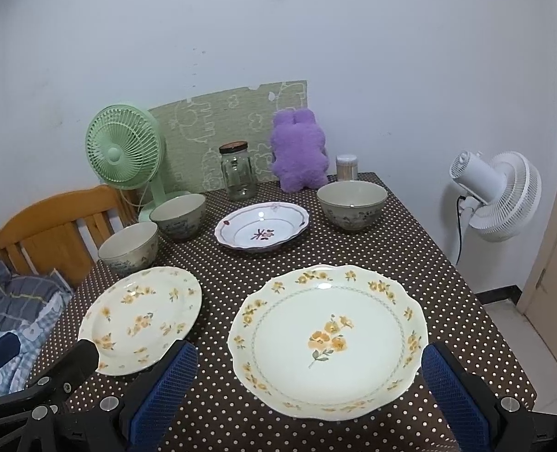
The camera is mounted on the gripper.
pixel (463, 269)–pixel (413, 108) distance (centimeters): 71
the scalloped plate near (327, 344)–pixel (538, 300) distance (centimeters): 131
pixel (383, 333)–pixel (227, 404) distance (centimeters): 19
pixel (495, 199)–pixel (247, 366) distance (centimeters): 76
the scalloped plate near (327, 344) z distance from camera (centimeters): 29
